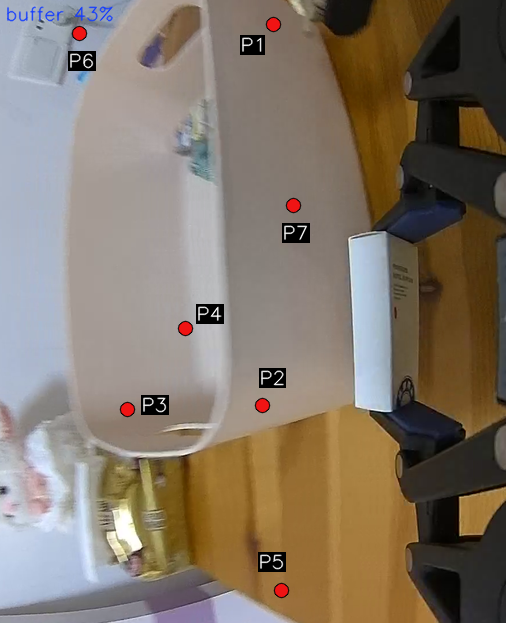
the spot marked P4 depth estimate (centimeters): 35.2
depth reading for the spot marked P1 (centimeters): 20.0
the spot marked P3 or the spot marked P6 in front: spot marked P3
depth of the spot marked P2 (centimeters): 15.7
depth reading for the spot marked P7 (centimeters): 17.4
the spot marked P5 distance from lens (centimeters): 28.7
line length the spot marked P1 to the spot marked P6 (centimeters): 60.1
